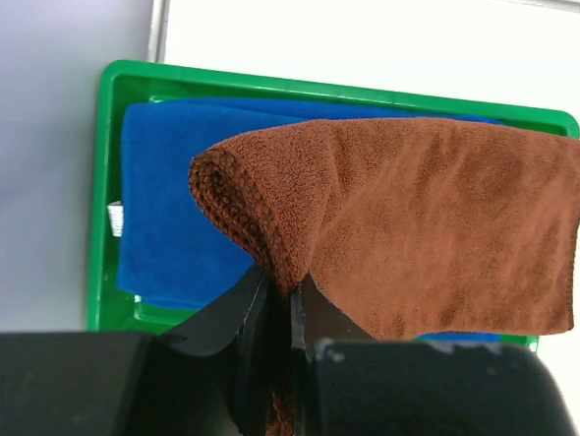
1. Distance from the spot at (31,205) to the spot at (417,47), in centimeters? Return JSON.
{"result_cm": 34.2}
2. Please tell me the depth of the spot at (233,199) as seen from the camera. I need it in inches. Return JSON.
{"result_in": 4.8}
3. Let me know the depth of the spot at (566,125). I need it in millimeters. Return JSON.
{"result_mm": 291}
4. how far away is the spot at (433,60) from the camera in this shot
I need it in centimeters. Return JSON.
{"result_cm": 35.6}
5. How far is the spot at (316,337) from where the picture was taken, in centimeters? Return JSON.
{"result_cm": 7.5}
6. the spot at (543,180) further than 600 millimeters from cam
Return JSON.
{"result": false}
